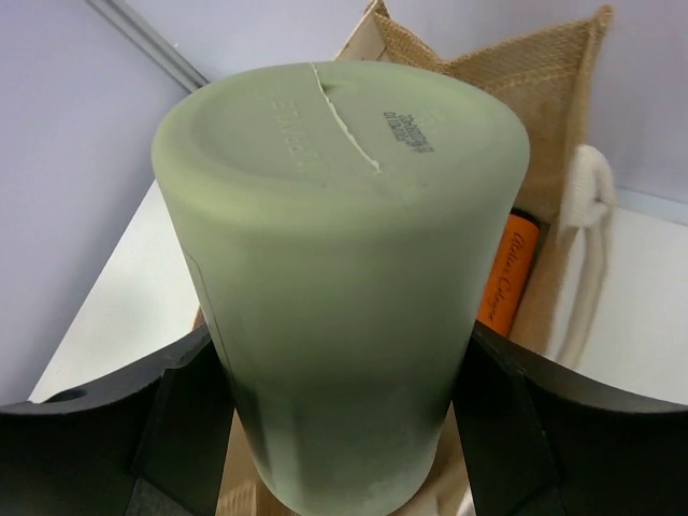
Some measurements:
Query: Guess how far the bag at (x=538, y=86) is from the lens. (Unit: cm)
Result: 23.2
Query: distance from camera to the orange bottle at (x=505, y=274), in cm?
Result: 35.4
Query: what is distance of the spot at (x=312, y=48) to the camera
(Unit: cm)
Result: 43.9
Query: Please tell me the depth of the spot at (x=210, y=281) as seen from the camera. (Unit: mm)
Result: 70
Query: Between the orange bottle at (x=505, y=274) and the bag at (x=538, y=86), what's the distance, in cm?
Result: 16.5
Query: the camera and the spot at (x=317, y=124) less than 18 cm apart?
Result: yes
